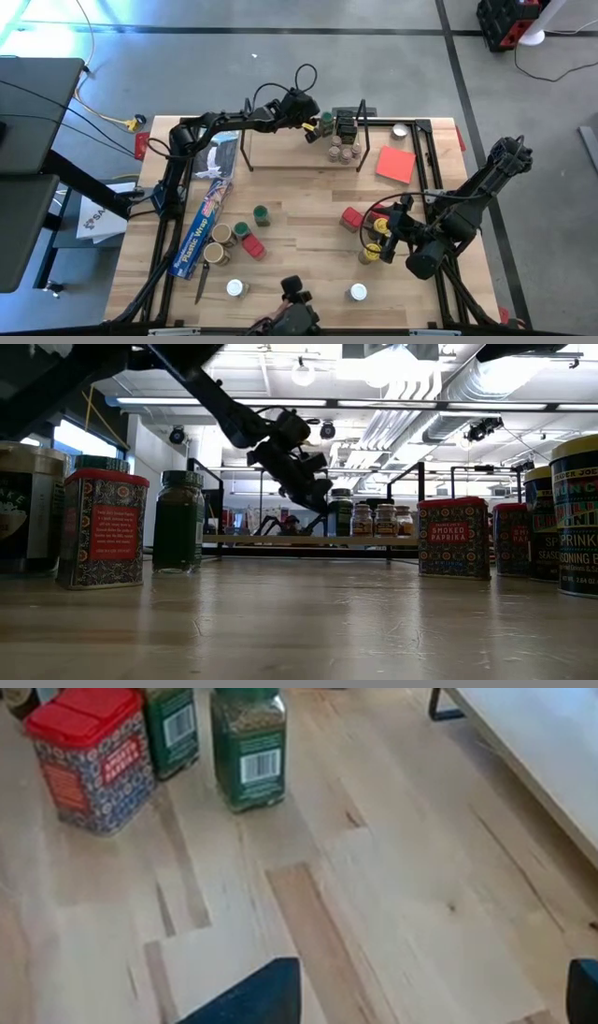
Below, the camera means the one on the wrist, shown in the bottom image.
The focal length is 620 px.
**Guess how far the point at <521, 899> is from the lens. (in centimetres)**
Its depth is about 41.8 cm.

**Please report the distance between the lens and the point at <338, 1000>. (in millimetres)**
362 mm.

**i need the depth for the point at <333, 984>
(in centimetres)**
That's 36.9 cm.

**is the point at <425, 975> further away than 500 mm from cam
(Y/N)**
N

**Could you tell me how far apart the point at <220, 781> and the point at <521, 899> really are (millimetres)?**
235 mm or so.

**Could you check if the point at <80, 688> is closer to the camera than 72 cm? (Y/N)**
Y

